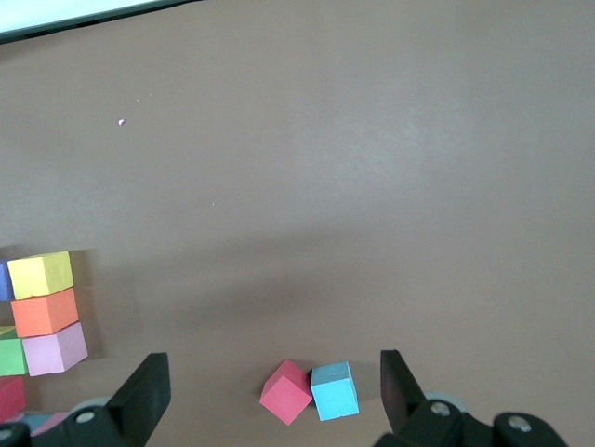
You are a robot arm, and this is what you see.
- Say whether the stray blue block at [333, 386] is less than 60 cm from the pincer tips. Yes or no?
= Yes
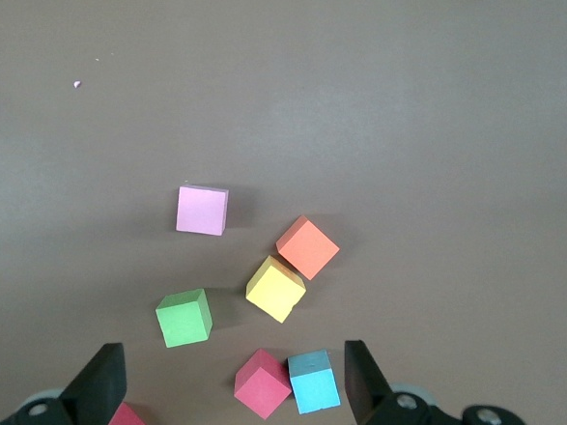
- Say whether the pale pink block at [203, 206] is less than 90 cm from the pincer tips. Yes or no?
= Yes
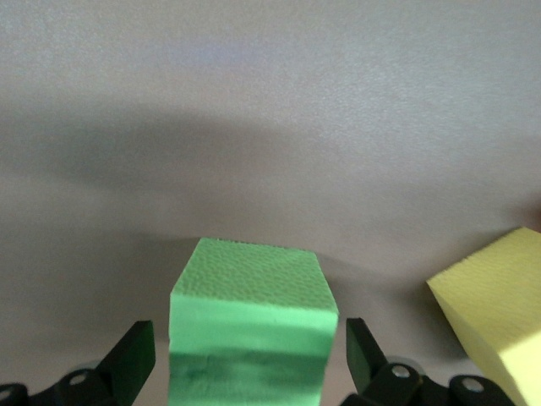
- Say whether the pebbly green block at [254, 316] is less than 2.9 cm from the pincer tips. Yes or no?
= No
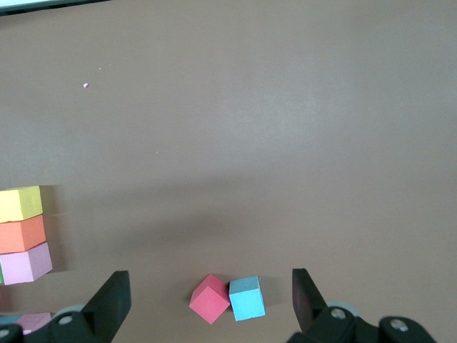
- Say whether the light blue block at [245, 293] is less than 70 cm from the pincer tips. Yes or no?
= Yes
